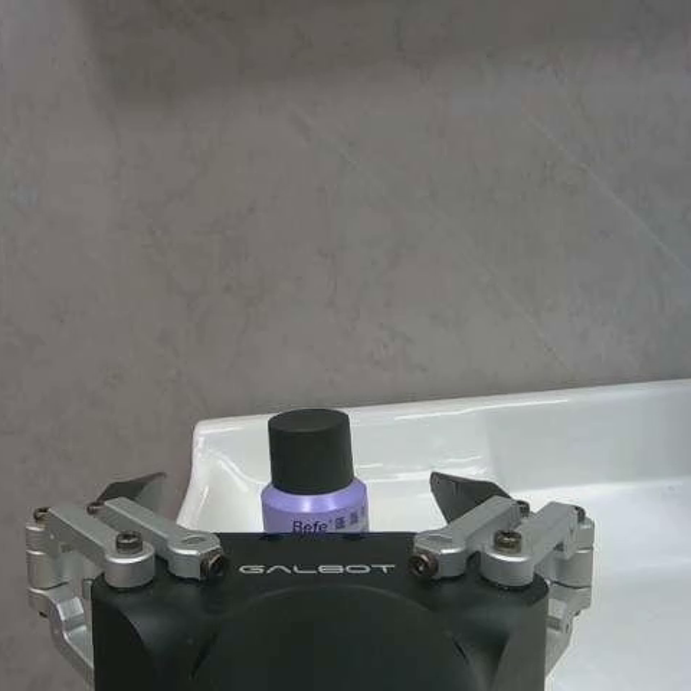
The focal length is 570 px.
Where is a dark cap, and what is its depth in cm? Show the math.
Position in the image: (307, 439)
Opposite edges: (271, 454), (350, 448)
Apparent size = √((350 - 271)² + (454 - 448)²) = 79 px
Physical size ≈ 3.2 cm
Distance = focal length · physical size / apparent size = 570 · 3.2 / 79 = 23.1 cm
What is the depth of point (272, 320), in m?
0.438
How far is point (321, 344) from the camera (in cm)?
43.9
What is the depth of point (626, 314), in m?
0.424
